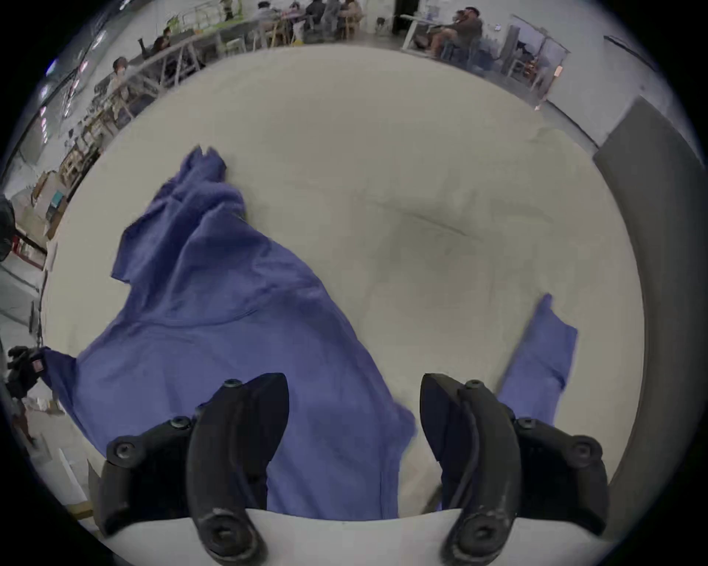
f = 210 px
Input: Is the separation between the point at (x=314, y=186) and the camera under 5.3 inches?
Options: Yes | No
Output: No
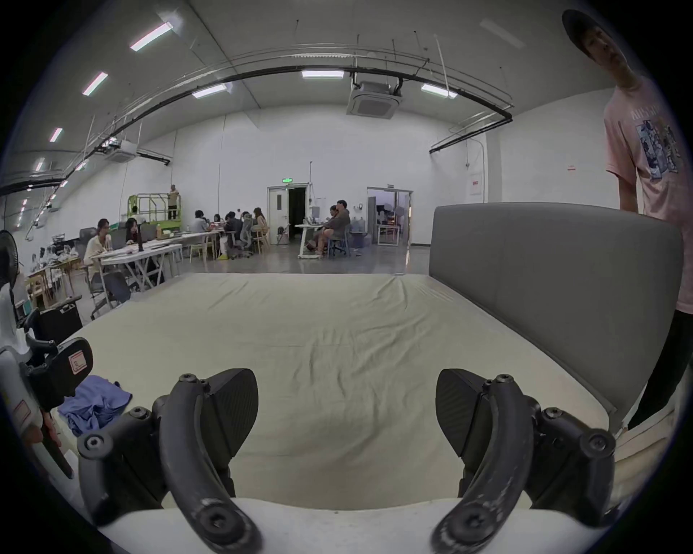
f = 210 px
Input: Is the separation between the point at (x=282, y=124) and the camera under 100 inches?
Options: No | Yes
Output: No
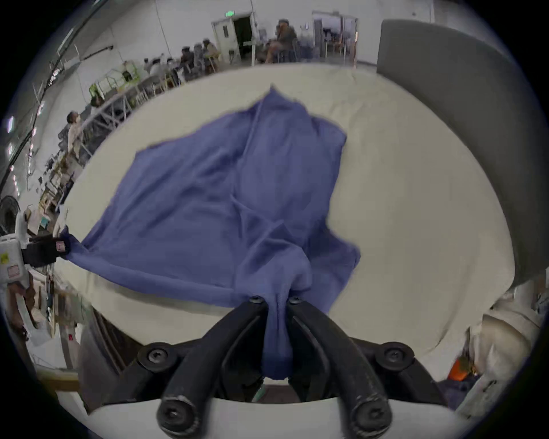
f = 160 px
Input: Is the separation between the point at (x=166, y=189) and the camera under 4 inches?
Options: No | Yes
Output: No
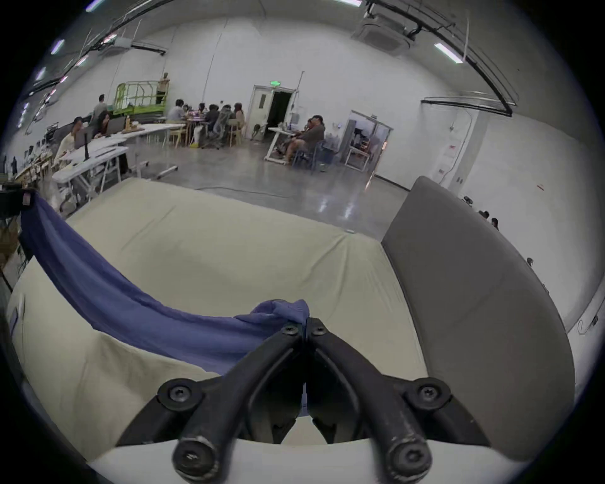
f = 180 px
Input: Is the separation between the point at (x=302, y=157) and the camera under 80 inches?
Options: Yes | No
Output: No
